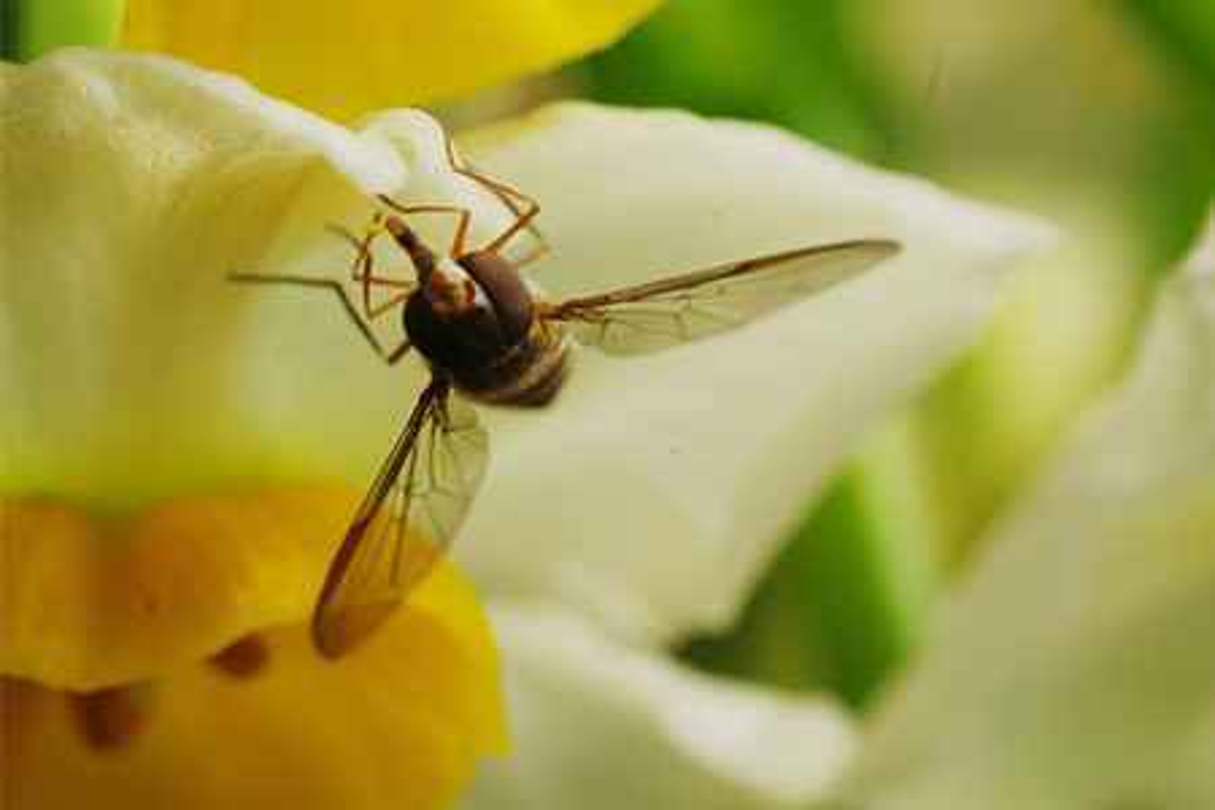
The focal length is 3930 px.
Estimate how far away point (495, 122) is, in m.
0.104
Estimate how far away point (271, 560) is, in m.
0.106
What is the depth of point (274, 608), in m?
0.105
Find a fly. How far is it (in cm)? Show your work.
Location: (506, 368)
Opposite edges: (317, 606), (878, 238)
Apparent span = √((878 - 317)² + (606 - 238)²) = 671 px
True span ≈ 1.8 cm
Depth = focal length × true span / apparent span = 3930 × 1.8 / 671 = 10.5 cm
